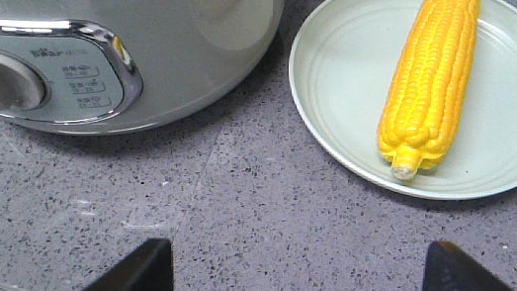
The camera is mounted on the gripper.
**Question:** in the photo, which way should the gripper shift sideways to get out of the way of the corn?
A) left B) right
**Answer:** A)

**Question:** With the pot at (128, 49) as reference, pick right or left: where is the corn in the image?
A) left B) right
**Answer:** B)

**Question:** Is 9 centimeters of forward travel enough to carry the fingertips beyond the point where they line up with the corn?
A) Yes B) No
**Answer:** B)

